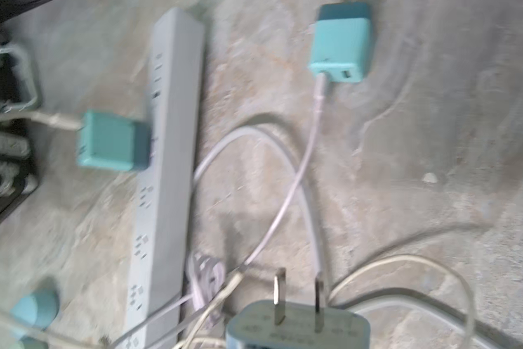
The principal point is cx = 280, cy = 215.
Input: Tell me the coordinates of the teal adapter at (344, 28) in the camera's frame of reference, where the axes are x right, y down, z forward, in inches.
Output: (1.5, -5.0, 8.1)
